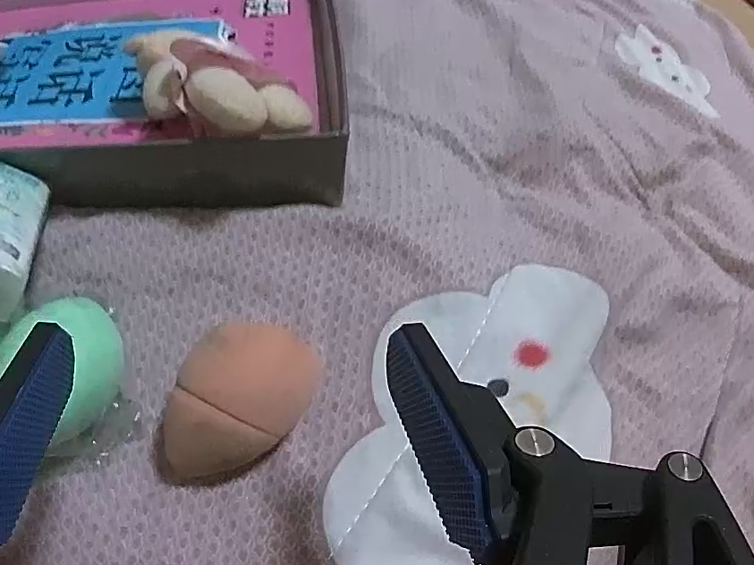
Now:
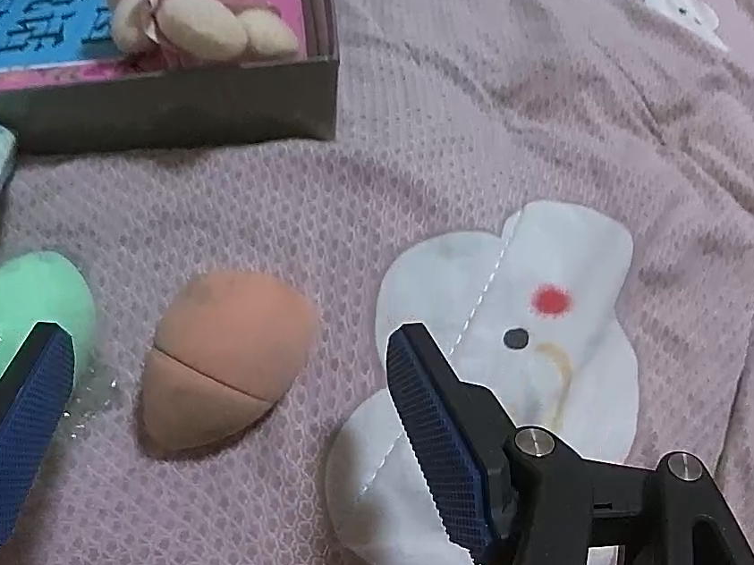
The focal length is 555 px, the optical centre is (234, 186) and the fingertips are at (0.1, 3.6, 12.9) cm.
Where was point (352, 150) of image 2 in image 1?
[357, 216]
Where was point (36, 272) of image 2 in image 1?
[71, 316]
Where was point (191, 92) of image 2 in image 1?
[214, 158]
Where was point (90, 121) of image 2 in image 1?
[119, 179]
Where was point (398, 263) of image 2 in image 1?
[394, 318]
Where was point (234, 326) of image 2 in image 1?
[247, 370]
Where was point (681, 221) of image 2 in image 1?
[659, 282]
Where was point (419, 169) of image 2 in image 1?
[417, 235]
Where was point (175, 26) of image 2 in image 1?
[203, 99]
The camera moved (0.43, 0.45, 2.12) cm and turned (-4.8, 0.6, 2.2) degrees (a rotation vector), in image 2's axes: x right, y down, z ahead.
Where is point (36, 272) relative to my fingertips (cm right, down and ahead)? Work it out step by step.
In image 1: (71, 316)
Lens distortion: too large to triangulate
Estimated depth ≈ 14.7 cm
Right of the camera ≈ -5.6 cm
Down from the camera ≈ 2.4 cm
From the fingertips = (right, down, depth) - fingertips = (-5.6, 2.4, 14.7) - (0.1, 3.6, 12.9) = (-5.7, -1.2, 1.8) cm
Between the fingers? no
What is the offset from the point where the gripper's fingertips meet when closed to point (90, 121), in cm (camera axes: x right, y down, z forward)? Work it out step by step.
In image 1: (119, 179)
Lens distortion: too large to triangulate
Estimated depth ≈ 19.9 cm
Right of the camera ≈ -5.3 cm
Down from the camera ≈ -2.4 cm
From the fingertips = (right, down, depth) - fingertips = (-5.3, -2.4, 19.9) - (0.1, 3.6, 12.9) = (-5.4, -6.0, 7.0) cm
Between the fingers? no
